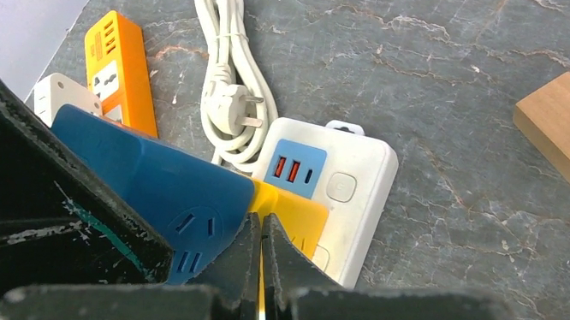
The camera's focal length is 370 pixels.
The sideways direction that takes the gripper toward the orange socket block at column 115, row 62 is left.
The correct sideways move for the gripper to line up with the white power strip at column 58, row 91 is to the left.
